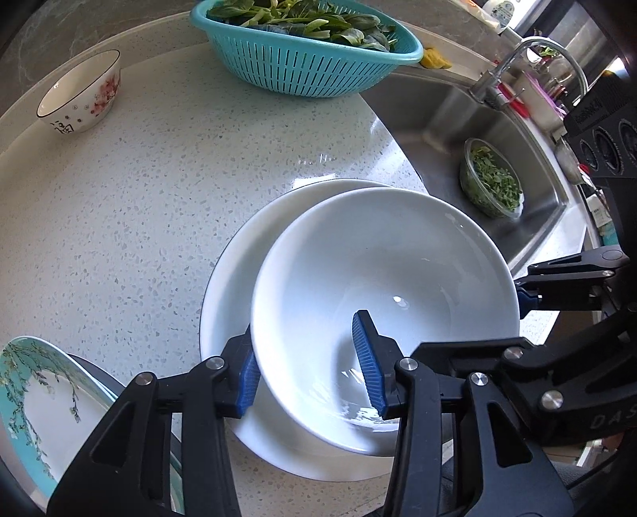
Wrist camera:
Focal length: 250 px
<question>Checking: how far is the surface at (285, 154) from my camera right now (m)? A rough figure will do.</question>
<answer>That's 0.18 meters.</answer>
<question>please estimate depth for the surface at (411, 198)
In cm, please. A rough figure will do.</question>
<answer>Close to 13 centimeters.</answer>
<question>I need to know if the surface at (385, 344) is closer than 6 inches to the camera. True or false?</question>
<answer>True</answer>
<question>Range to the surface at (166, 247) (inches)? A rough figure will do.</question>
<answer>The camera is 5 inches from the surface at (166, 247).</answer>
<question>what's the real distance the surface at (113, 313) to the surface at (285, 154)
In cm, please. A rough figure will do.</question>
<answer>Straight line: 16 centimeters.</answer>
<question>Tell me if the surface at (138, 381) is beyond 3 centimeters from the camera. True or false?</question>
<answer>True</answer>
